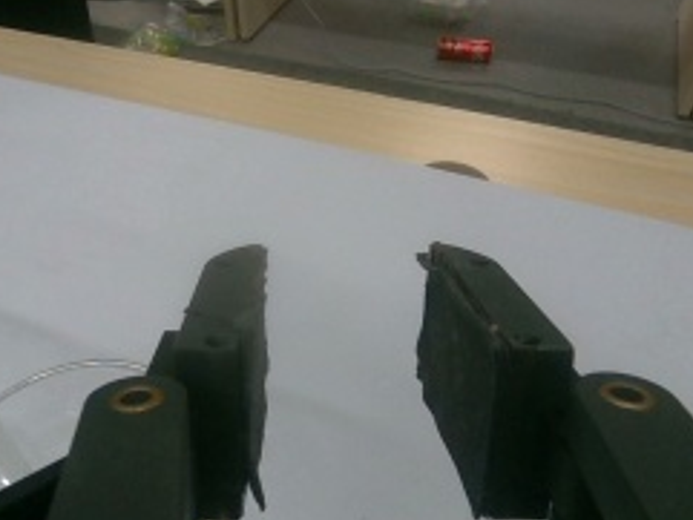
Looking at this photo, what's the depth of the point at (539, 268) (cm)?
31.0 cm
I want to know how far the point at (553, 265) is from the point at (507, 116). (in cm)
135.3 cm
is the point at (507, 116) nearer to camera compared to the point at (217, 331)
no
Which is farther out, the point at (553, 265) or the point at (636, 90)?
the point at (636, 90)
What is the true 3D distance from the point at (539, 268) to the point at (217, 331) (cm)?
25.7 cm
